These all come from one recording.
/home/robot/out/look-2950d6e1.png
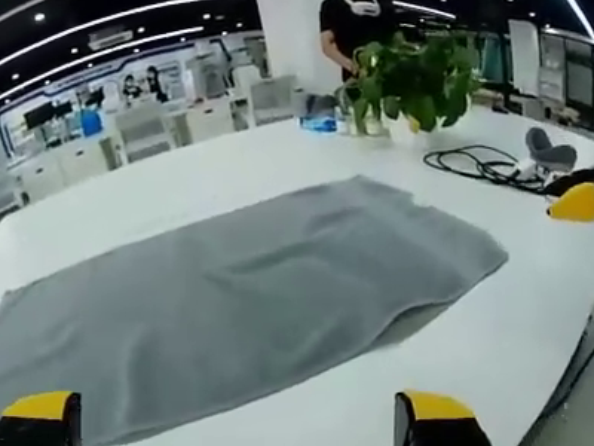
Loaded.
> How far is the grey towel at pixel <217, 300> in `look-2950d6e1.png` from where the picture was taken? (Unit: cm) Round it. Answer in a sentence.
The grey towel at pixel <217, 300> in `look-2950d6e1.png` is at a depth of 33 cm.
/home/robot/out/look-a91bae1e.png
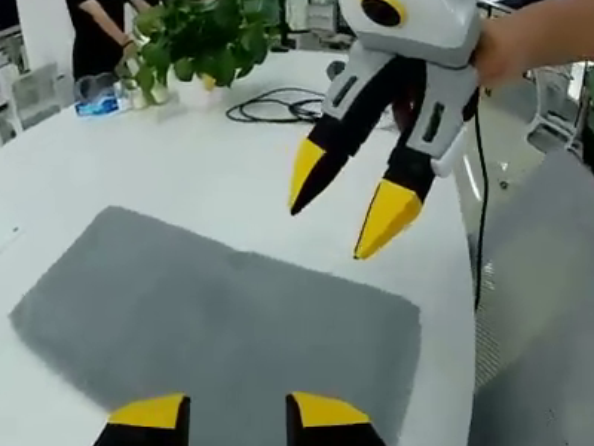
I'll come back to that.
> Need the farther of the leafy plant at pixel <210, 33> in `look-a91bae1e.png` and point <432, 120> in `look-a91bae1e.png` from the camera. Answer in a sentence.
In terms of distance to the camera, between the leafy plant at pixel <210, 33> in `look-a91bae1e.png` and point <432, 120> in `look-a91bae1e.png` the larger belongs to the leafy plant at pixel <210, 33> in `look-a91bae1e.png`.
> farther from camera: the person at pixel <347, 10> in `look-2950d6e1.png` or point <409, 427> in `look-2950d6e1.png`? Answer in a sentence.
Of the pair the person at pixel <347, 10> in `look-2950d6e1.png` and point <409, 427> in `look-2950d6e1.png`, the one farther out is the person at pixel <347, 10> in `look-2950d6e1.png`.
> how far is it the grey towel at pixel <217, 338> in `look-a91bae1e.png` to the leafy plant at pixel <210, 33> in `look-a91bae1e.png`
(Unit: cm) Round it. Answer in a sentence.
From the grey towel at pixel <217, 338> in `look-a91bae1e.png` to the leafy plant at pixel <210, 33> in `look-a91bae1e.png` it is 62 cm.
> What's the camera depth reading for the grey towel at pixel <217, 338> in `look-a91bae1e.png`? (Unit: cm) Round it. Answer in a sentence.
The distance between the lens and the grey towel at pixel <217, 338> in `look-a91bae1e.png` is 24 cm.
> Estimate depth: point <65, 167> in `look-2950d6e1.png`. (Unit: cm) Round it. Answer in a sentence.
From where the picture was taken, point <65, 167> in `look-2950d6e1.png` is about 212 cm away.
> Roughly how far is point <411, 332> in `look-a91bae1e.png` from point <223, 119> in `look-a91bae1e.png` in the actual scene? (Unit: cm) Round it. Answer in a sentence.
In the real scene, point <411, 332> in `look-a91bae1e.png` and point <223, 119> in `look-a91bae1e.png` are separated by 56 cm, point to point.
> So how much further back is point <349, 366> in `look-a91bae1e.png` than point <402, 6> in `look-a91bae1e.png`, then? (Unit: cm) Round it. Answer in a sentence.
Relative to the camera, point <349, 366> in `look-a91bae1e.png` is deeper than point <402, 6> in `look-a91bae1e.png` by 9 cm.
